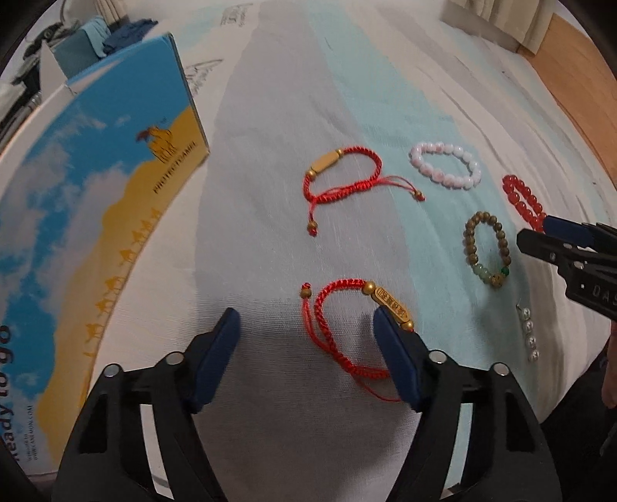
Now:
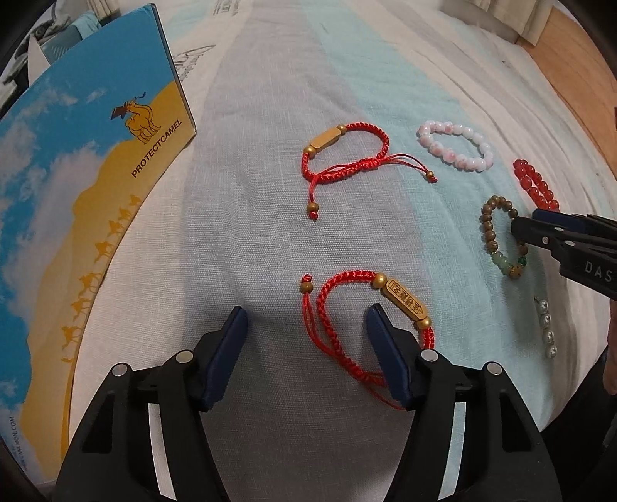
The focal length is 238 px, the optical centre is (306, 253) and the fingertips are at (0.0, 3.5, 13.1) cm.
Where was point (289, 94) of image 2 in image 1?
[294, 116]
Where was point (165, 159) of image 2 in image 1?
[183, 177]
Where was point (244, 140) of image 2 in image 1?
[252, 161]
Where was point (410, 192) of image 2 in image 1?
[399, 210]
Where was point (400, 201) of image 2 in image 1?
[389, 218]
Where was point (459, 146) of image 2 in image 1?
[449, 165]
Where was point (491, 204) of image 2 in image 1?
[475, 219]
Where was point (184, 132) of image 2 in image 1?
[199, 152]
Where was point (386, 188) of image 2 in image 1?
[377, 207]
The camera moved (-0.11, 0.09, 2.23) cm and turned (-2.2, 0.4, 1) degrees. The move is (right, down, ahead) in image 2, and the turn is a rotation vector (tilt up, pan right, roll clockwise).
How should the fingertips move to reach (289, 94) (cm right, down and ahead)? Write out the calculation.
Same point in image 1: (294, 116)
Lens distortion: too large to triangulate
Depth by eye ≈ 18.5 cm
Right of the camera ≈ -1.6 cm
Down from the camera ≈ -14.8 cm
From the fingertips = (right, down, depth) − fingertips = (-1.6, -14.8, 18.5) − (0.0, 3.5, 13.1) = (-1.6, -18.3, 5.4) cm
Would closing now pinch that exact spot? no
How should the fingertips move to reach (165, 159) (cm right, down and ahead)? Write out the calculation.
Same point in image 1: (183, 177)
Lens distortion: too large to triangulate
Depth by eye ≈ 13.9 cm
Right of the camera ≈ -10.1 cm
Down from the camera ≈ -6.8 cm
From the fingertips = (right, down, depth) − fingertips = (-10.1, -6.8, 13.9) − (0.0, 3.5, 13.1) = (-10.1, -10.3, 0.8) cm
Would closing now pinch that exact spot? no
